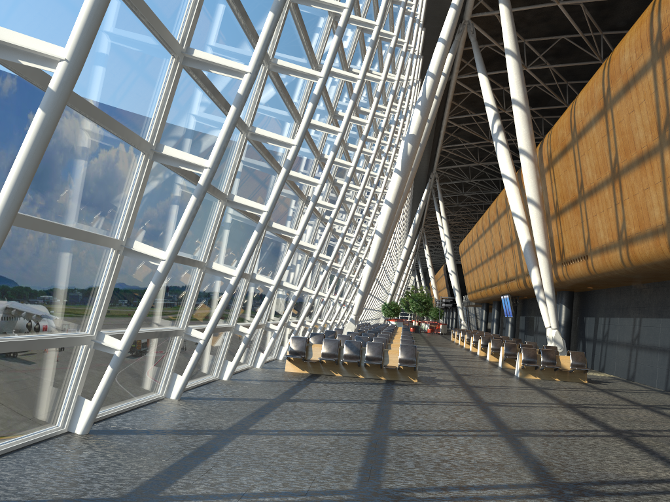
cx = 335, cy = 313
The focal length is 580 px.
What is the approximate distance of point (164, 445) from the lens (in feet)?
20.6

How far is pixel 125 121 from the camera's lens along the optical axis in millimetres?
5880

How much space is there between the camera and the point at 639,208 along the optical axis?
1307cm

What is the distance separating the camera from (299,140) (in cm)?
896

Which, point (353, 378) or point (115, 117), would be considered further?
point (353, 378)

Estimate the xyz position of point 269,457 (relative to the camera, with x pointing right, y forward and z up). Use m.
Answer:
(-0.68, 6.05, -1.52)

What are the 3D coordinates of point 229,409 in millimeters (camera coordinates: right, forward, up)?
(-1584, 8645, -1439)

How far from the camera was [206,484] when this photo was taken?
16.5 ft

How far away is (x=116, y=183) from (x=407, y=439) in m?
4.59

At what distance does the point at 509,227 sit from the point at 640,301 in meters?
10.4

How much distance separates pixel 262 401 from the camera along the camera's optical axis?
31.5 ft

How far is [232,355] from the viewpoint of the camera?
12.8 m

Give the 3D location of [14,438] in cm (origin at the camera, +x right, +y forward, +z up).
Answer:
(-321, 578, -126)

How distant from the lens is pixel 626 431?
29.6 feet

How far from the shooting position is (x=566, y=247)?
19079 millimetres

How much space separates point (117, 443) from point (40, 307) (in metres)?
1.69

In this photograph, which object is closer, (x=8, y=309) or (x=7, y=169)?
(x=7, y=169)

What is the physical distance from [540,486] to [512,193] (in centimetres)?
1926

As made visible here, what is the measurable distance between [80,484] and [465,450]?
4325 millimetres

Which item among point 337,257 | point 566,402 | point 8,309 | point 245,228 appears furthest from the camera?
point 337,257

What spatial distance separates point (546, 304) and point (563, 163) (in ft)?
20.2

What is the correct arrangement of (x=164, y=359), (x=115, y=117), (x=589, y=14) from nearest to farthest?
(x=115, y=117)
(x=164, y=359)
(x=589, y=14)
